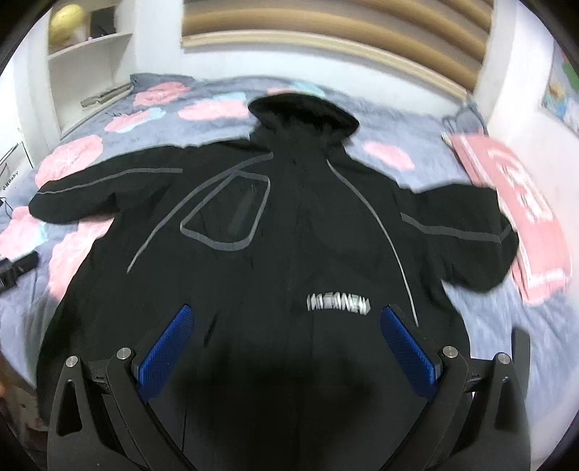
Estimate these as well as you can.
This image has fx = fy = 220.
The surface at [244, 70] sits 77.9 cm from the camera.
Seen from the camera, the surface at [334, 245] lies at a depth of 30.7 cm.
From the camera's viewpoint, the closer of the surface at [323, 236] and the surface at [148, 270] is the surface at [148, 270].
